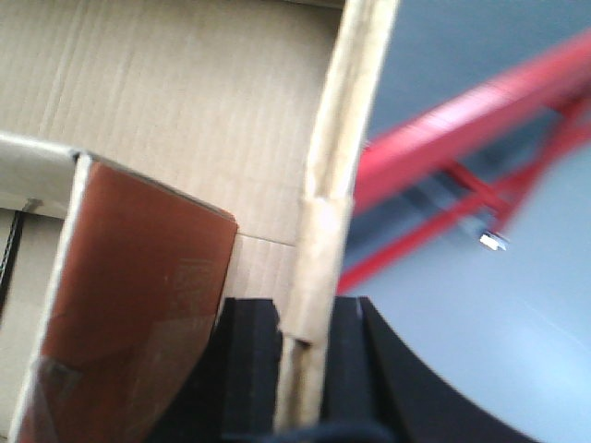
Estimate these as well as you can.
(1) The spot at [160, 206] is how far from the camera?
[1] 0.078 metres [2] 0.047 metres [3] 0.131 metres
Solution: [3]
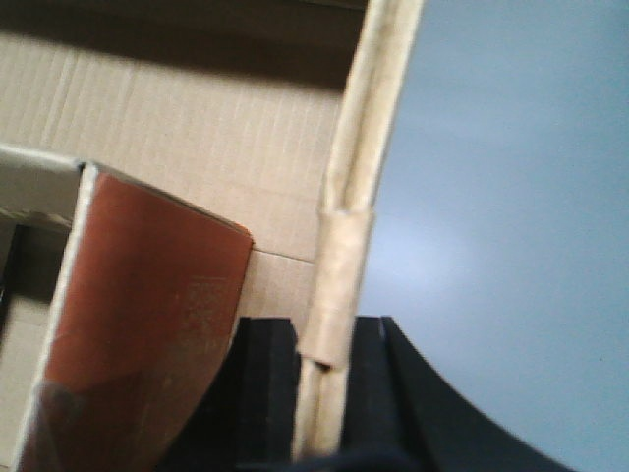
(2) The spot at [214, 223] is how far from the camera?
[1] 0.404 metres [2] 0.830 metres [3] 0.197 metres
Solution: [3]
